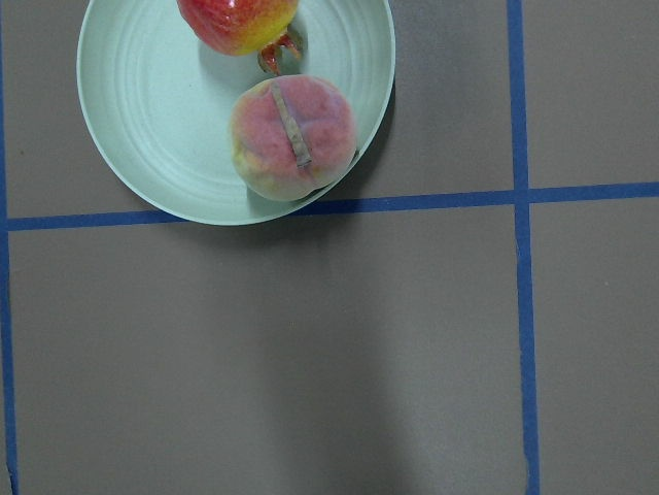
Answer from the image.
**Question:** Would a 6 cm slot accommodate the peach @ (x=291, y=124) widthwise? Return a boolean.
**Answer:** False

**Question:** If I'm looking through this camera, how far away is the peach @ (x=291, y=124)? Answer in a sentence.
**Answer:** It's about 27.8 cm away.

